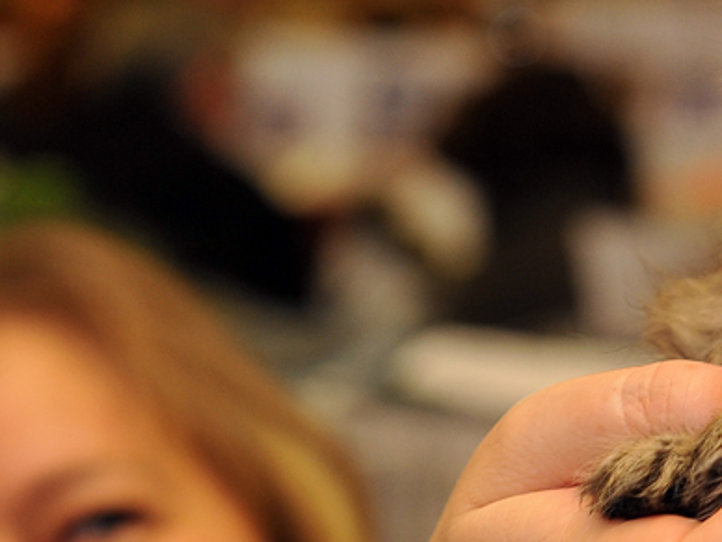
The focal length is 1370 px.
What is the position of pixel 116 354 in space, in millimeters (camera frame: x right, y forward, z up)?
(-274, 1618, -96)

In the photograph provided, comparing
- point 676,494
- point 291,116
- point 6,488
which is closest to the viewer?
point 676,494

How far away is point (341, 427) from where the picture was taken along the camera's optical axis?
2521mm

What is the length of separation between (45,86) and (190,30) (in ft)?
1.53

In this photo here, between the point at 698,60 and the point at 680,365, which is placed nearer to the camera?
the point at 680,365

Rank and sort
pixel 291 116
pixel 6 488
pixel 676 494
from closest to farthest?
pixel 676 494 → pixel 6 488 → pixel 291 116

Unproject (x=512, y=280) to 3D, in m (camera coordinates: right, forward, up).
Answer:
(0.36, 3.28, -0.02)

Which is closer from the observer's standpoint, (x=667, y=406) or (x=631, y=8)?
(x=667, y=406)

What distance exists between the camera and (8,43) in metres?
6.03

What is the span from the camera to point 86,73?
4298 mm

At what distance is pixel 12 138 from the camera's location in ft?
14.4

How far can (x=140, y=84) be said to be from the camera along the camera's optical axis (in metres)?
4.17

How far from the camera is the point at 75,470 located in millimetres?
1478

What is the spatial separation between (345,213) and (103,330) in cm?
295

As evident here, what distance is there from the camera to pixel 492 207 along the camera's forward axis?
3956 mm

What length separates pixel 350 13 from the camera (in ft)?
21.5

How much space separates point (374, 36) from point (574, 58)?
1.08 metres

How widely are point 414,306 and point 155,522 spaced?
2.20m

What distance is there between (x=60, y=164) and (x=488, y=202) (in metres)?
1.23

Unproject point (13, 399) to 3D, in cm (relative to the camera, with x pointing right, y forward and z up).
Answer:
(-36, 153, -14)

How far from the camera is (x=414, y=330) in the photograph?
319 cm

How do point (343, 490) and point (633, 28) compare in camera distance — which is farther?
point (633, 28)

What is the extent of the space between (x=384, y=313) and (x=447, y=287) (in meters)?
0.21
